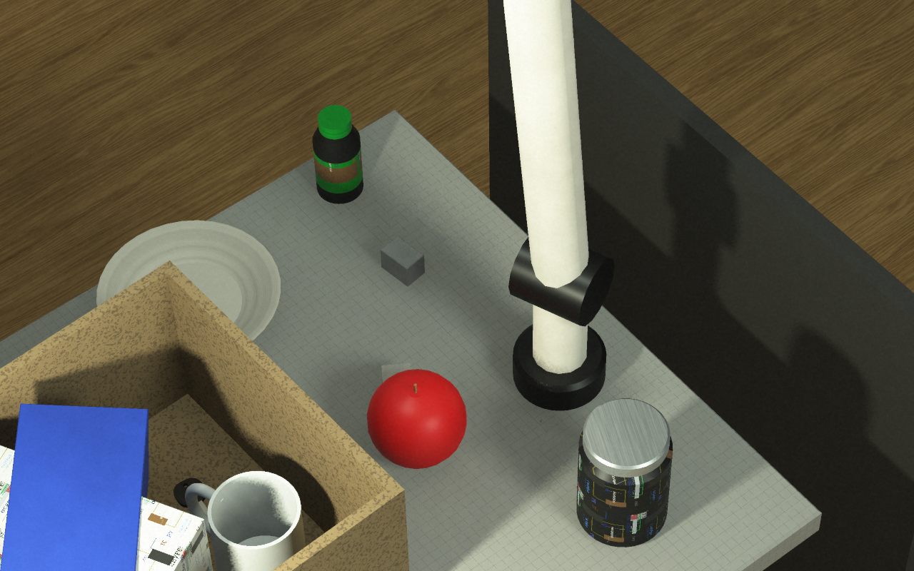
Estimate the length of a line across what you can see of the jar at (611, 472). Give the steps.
Physical size ~ 7.4 cm
Opposite edges: (577, 471), (670, 474)
Size in the image = sqrt((670 - 577)**2 + (474 - 471)**2) = 93 px
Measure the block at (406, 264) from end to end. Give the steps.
Physical size ~ 4.2 cm
Opposite edges: (383, 246), (421, 275)
Size in the image = sqrt((421 - 383)**2 + (275 - 246)**2) = 48 px
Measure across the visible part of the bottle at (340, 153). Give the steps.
Physical size ~ 4.3 cm
Opposite edges: (313, 156), (360, 152)
Size in the image = sqrt((360 - 313)**2 + (156 - 152)**2) = 47 px
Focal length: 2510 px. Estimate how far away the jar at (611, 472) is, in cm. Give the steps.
Distance from the camera = focal length * physical size / size in the image = 2510 * 7.4 / 93 = 199.7 cm
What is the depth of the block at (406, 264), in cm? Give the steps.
Distance from the camera = focal length * physical size / size in the image = 2510 * 4.2 / 48 = 219.6 cm
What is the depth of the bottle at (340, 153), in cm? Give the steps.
Distance from the camera = focal length * physical size / size in the image = 2510 * 4.3 / 47 = 229.6 cm
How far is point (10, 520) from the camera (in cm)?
190.1
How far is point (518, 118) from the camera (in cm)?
187.4
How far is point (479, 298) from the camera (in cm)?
224.5
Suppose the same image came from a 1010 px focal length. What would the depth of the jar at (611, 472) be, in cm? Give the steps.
Distance from the camera = focal length * physical size / size in the image = 1010 * 7.4 / 93 = 80.4 cm
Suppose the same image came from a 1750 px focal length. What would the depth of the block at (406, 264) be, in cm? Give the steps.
Distance from the camera = focal length * physical size / size in the image = 1750 * 4.2 / 48 = 153.1 cm
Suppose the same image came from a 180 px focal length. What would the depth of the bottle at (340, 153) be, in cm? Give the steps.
Distance from the camera = focal length * physical size / size in the image = 180 * 4.3 / 47 = 16.5 cm
